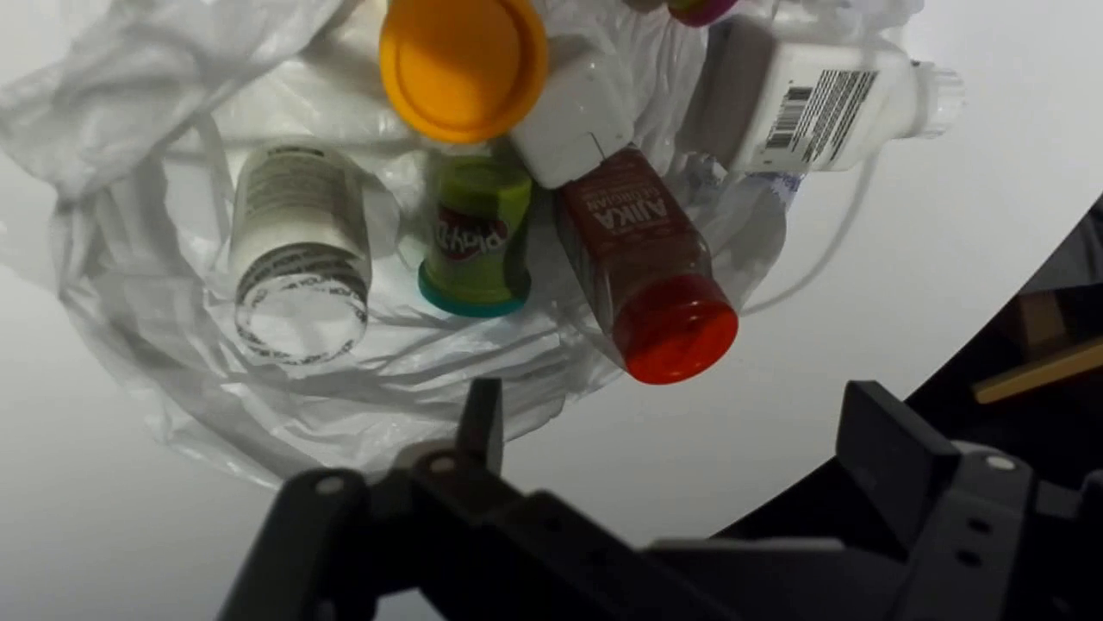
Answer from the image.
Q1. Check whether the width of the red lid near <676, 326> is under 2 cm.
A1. no

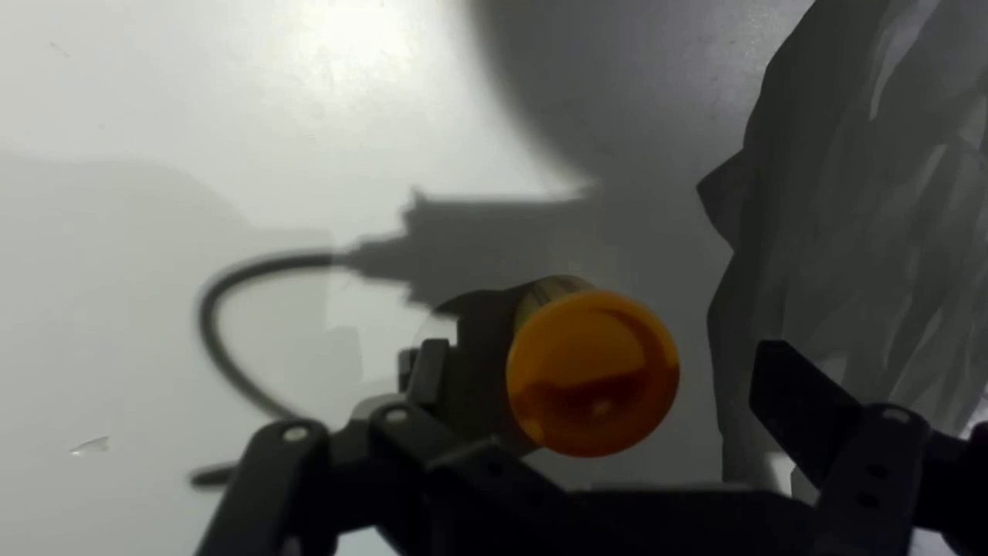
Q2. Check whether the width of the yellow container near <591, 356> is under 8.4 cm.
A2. yes

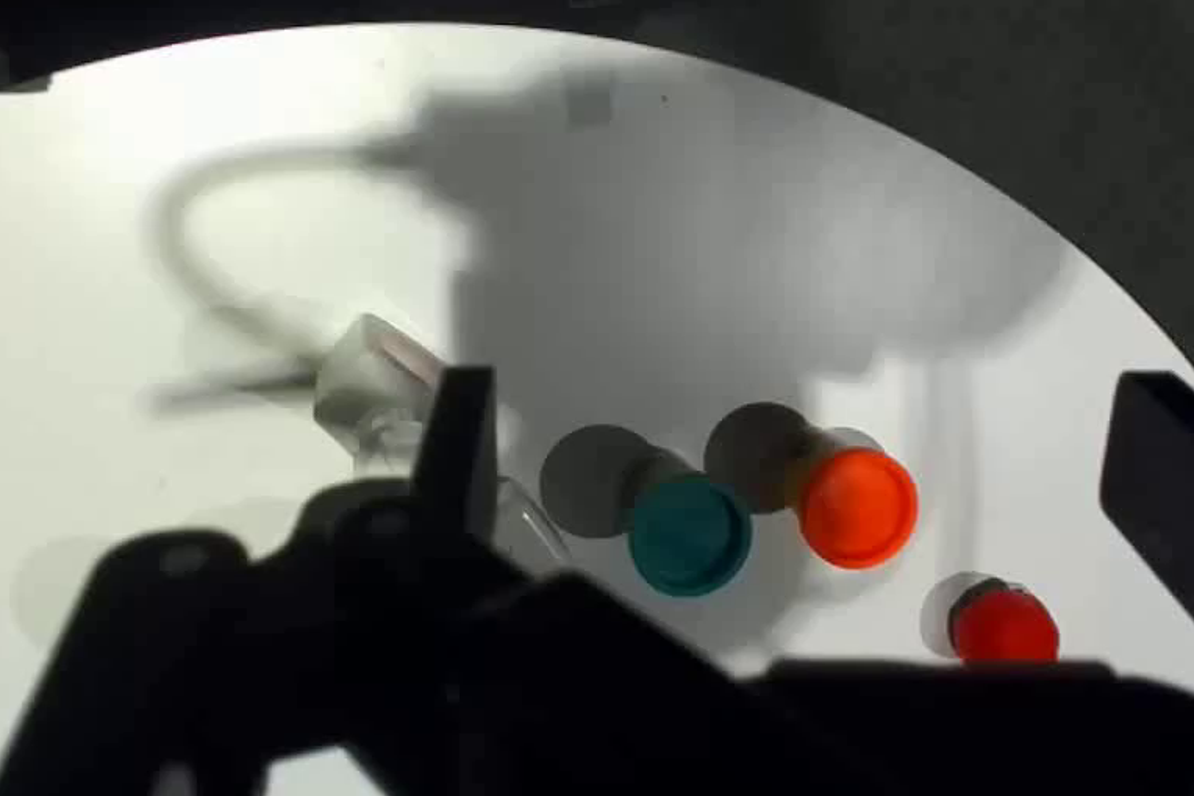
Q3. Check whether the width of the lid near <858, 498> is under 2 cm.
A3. no

